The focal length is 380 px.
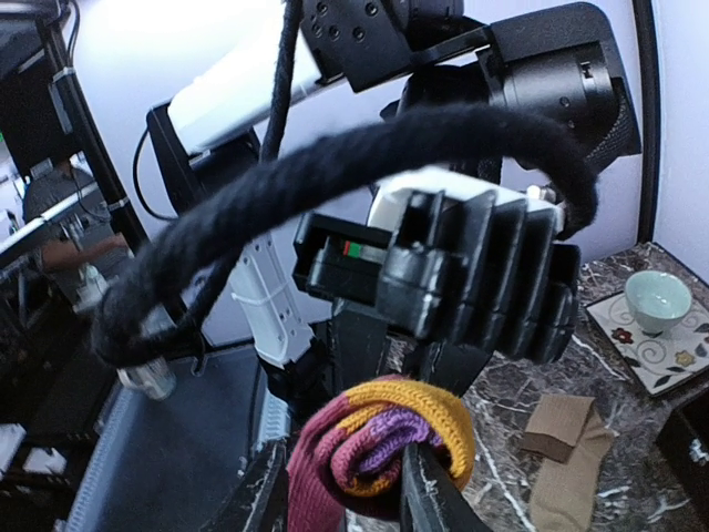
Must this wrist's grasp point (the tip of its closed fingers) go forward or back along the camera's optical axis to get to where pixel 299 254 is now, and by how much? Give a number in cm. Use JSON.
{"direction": "forward", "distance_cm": 4.4}

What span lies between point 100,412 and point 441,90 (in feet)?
2.833

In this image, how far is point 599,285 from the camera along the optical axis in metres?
0.593

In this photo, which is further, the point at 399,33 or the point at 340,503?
the point at 399,33

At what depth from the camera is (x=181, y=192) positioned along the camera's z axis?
1.054ft

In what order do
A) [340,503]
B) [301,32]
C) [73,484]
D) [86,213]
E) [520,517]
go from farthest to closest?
1. [86,213]
2. [73,484]
3. [520,517]
4. [301,32]
5. [340,503]

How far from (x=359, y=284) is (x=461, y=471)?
6.9 centimetres

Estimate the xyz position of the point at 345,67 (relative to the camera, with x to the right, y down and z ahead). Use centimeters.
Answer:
(0.1, -9.0, 15.6)

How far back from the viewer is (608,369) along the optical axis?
17.66 inches

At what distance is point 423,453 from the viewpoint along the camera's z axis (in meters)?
0.080

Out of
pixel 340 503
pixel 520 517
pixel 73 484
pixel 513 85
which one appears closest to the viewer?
pixel 340 503

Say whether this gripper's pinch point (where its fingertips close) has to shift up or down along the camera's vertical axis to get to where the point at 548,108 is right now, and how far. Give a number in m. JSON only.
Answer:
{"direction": "up", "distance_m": 0.114}

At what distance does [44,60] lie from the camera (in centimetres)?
43.5

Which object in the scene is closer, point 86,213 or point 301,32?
point 301,32

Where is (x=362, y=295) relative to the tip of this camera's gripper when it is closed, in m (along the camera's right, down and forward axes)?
(0.006, -0.042, 0.033)

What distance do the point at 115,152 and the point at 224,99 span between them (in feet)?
1.438

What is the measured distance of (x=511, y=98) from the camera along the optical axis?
13.4 centimetres

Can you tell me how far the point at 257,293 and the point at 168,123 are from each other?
0.202m

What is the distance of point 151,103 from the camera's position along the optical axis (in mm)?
515

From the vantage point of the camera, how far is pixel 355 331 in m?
0.125

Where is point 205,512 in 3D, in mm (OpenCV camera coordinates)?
(-195, 346, 434)

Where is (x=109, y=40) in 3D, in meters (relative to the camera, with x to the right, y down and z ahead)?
(-0.375, -0.361, 0.451)

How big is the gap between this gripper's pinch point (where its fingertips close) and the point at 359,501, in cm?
1.2

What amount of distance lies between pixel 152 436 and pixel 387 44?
0.702 meters

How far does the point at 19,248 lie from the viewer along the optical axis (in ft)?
2.166

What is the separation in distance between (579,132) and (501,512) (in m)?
0.411

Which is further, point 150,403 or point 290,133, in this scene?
point 150,403
